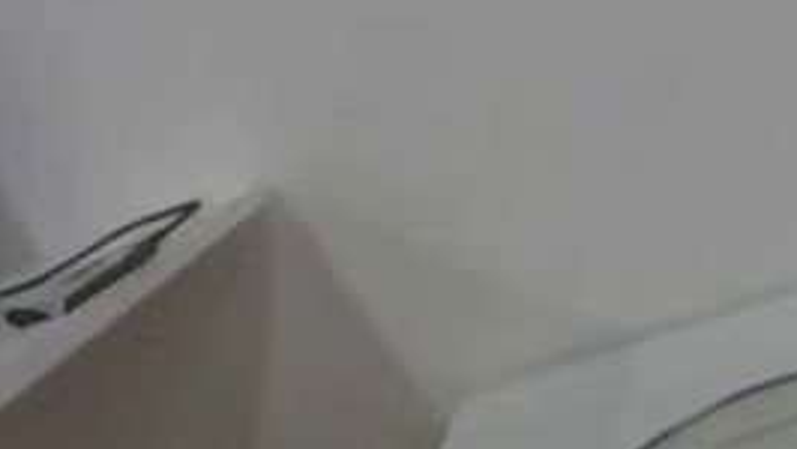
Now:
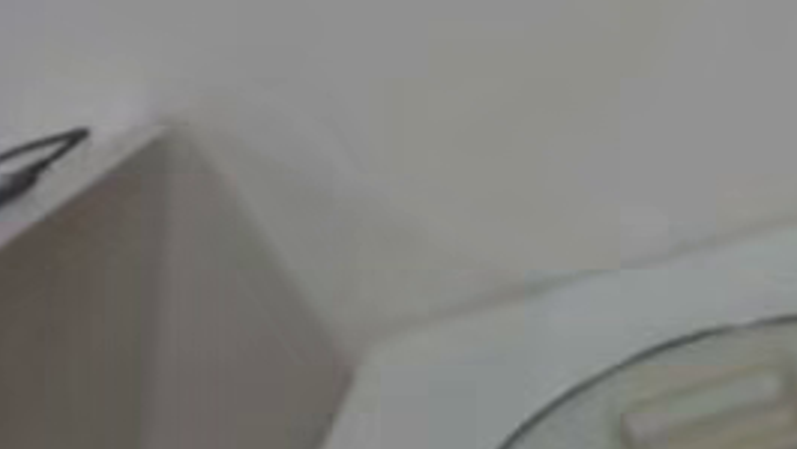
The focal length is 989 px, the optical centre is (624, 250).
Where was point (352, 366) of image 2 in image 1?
[445, 420]
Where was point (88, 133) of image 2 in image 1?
[200, 204]
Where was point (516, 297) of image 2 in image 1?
[603, 348]
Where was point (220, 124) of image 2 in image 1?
[319, 191]
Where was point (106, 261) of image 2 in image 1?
[215, 325]
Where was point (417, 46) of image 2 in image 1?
[503, 109]
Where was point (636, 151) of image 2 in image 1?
[715, 201]
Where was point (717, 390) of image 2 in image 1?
out of view
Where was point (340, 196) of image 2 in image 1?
[432, 255]
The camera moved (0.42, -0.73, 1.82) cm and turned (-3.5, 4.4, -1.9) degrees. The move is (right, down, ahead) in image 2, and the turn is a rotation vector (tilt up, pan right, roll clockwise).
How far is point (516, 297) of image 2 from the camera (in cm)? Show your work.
Match in image 1: (603, 348)
Lens distortion: small
With the camera's turn undone = (603, 348) rotated by (3.5, -4.4, 1.9) degrees = (525, 286)
Shift in y = 286 − 297 = -11 px
Pixels from centre = 286 − 250 = 36 px
Depth = (focal length × move down − pixels from centre × move ahead) ÷ shift = (989 × (-0.73) − 36 × 1.82) ÷ (-11) = (-721.97 − 65.52) ÷ (-11) = -787.49 ÷ (-11) = 71.6 cm
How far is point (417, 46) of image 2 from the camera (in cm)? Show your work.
Match in image 1: (503, 109)
Lens distortion: small
With the camera's turn undone = (503, 109) rotated by (3.5, -4.4, 1.9) degrees = (429, 39)
Shift in x = 429 − 417 = 12 px
Pixels from centre = 429 − 624 = -195 px
Depth = (focal length × move right − pixels from centre × move ahead) ÷ shift = (989 × 0.42 − (-195) × 1.82) ÷ 12 = (415.38 − (-354.9)) ÷ 12 = 770.28 ÷ 12 = 64.2 cm
